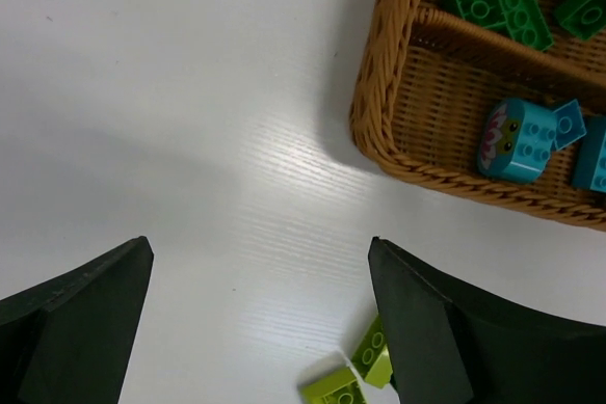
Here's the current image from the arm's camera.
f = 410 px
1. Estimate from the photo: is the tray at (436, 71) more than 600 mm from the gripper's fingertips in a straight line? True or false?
false
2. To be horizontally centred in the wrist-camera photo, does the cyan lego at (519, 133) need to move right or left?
left
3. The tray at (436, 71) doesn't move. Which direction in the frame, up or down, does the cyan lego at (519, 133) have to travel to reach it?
up
